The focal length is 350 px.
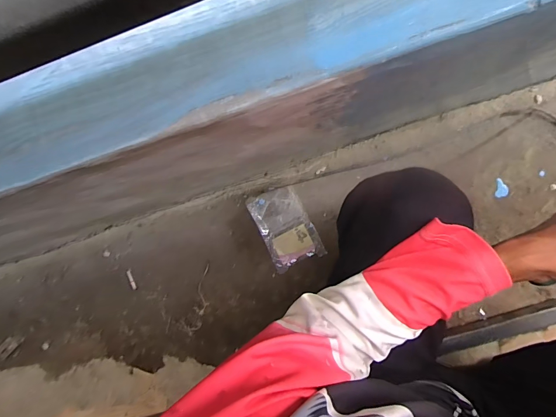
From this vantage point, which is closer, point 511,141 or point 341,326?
point 341,326

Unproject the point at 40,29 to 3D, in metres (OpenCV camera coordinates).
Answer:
(-0.123, -0.093, 0.197)

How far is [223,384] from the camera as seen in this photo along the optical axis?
277 mm

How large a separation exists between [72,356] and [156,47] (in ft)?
2.777

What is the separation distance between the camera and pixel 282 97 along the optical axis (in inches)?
11.12

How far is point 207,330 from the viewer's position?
2.629 feet

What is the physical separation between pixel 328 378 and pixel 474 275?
6.31 inches

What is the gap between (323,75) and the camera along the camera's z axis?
0.892 ft

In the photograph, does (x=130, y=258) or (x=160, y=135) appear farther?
(x=130, y=258)

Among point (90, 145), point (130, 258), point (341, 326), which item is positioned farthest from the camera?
point (130, 258)

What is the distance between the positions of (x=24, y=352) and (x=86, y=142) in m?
0.841

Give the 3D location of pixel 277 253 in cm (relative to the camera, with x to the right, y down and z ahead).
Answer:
(0.2, 9.6, 76.6)

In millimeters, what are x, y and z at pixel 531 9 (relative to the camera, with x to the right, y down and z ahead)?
(184, -144, 239)

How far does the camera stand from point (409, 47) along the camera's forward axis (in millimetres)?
256

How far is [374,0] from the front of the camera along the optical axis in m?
0.258

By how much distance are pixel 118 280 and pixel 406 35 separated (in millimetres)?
815

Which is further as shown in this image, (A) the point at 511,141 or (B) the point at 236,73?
(A) the point at 511,141

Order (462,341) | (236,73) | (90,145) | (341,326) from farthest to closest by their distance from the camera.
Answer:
(462,341), (341,326), (90,145), (236,73)

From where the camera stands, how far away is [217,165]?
18.29 inches

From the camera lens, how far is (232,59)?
28.3 centimetres

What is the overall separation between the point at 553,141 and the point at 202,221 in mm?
749

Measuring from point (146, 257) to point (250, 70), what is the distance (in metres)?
0.665

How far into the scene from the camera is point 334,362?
333 millimetres
